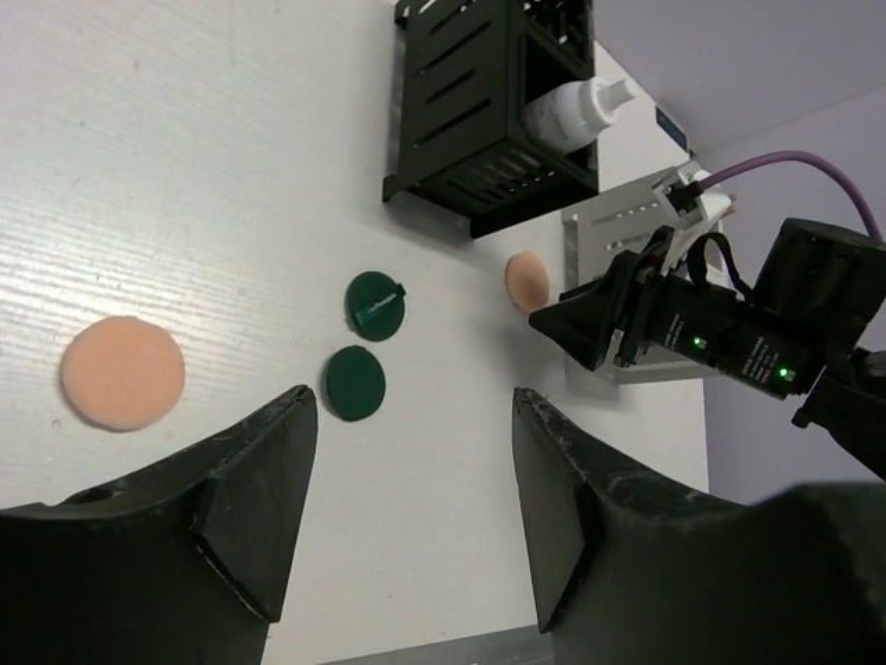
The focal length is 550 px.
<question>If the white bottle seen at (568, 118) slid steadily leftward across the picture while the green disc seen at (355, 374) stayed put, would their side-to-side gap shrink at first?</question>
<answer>yes</answer>
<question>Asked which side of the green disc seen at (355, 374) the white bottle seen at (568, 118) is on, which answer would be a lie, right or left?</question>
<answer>left</answer>
